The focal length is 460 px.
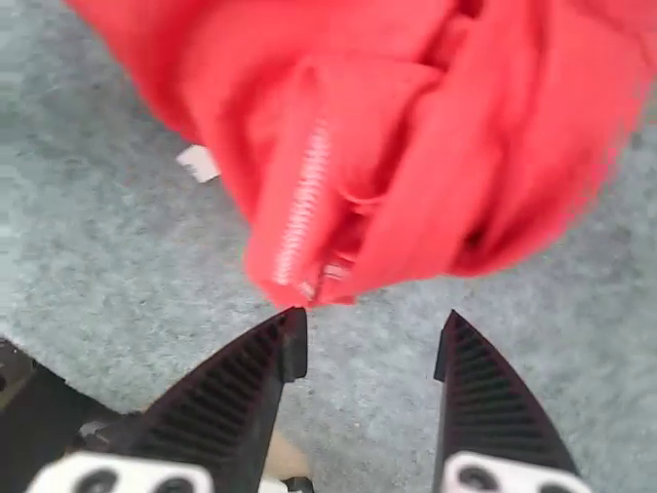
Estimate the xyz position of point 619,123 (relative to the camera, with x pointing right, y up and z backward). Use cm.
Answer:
(10.1, 4.4, -16.7)

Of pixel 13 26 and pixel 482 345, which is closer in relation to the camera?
pixel 482 345

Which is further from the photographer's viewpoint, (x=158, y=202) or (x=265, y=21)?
(x=158, y=202)

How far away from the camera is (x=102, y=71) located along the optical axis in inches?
6.87

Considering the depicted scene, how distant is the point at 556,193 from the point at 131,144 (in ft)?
0.54

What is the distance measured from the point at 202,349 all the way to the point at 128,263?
57 mm

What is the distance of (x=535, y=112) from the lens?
157mm

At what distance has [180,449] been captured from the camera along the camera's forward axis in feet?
0.27

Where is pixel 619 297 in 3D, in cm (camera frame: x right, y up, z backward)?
(13.0, -2.3, -21.4)

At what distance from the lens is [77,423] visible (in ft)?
0.78

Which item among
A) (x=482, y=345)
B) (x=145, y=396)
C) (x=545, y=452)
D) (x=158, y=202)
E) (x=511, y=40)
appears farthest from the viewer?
(x=145, y=396)

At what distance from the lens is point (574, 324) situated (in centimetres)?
22.2

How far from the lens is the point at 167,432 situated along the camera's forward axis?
0.276 ft

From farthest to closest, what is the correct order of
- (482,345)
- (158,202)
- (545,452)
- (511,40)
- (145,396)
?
(145,396)
(158,202)
(511,40)
(482,345)
(545,452)

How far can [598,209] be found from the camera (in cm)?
19.4

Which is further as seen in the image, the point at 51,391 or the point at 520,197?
the point at 51,391

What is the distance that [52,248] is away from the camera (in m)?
0.20

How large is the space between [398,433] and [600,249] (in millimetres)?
142

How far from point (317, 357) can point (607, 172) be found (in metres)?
0.15

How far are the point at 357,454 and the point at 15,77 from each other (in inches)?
9.60

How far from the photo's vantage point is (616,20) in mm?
155

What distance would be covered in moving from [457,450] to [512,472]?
0.035 feet

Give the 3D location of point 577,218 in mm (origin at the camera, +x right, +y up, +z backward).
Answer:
(101, 12, -196)
